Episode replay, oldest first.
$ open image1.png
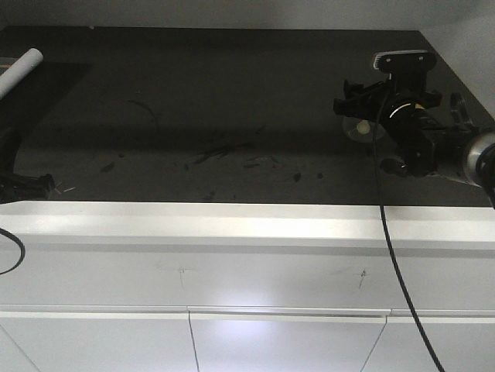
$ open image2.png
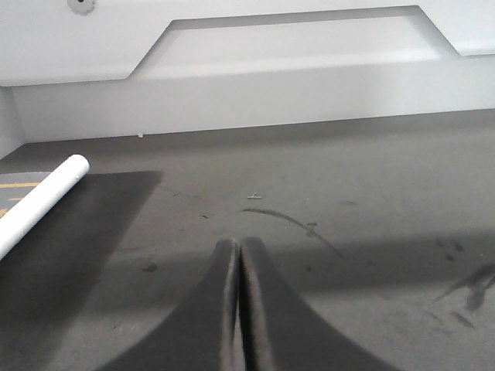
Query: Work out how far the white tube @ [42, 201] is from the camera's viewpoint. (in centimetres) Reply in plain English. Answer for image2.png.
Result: I'd say 49.7 cm.
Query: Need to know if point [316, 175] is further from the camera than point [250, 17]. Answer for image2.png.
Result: No
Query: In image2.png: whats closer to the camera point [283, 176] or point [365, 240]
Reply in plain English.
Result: point [365, 240]
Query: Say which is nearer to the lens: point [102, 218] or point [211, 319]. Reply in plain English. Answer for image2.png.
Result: It looks like point [211, 319] is nearer.
